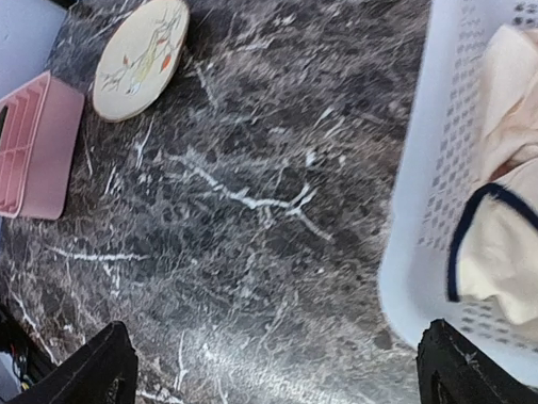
Operator: Does the part of the white perforated basket near 423,197 lie within pixel columns width / 2 to width?
Robot: Yes
Operator: Right or left: which direction should I push the white perforated basket near 423,197 to widen its gap from the photo's centre line?
Robot: Right
